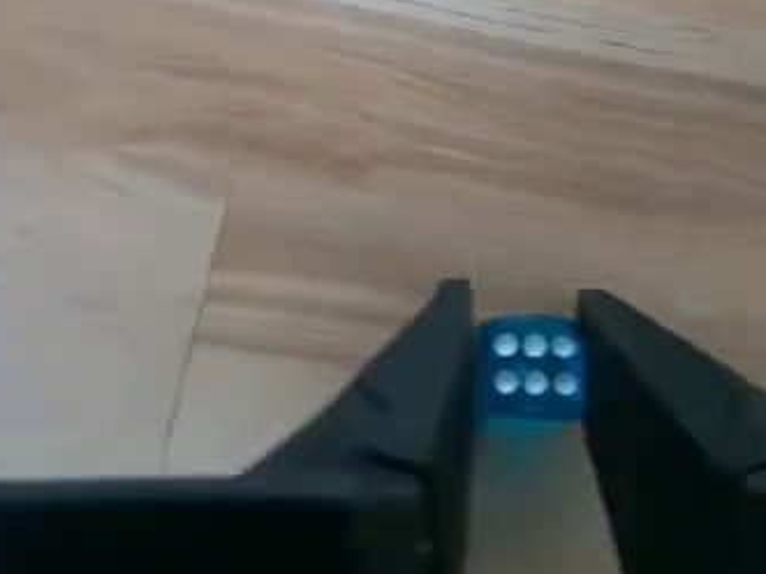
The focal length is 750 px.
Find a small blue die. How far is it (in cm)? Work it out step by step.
Pixel: (531, 352)
Opposite edges: (531, 315), (531, 417)
Size in the image = 417 - 315 = 102 px
Actual size ≈ 1.3 cm
Distance from the camera = focal length · actual size / size in the image = 750 · 1.3 / 102 = 9.6 cm
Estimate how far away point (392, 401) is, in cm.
7.0
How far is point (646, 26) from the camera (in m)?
0.125
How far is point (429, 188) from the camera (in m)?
0.110
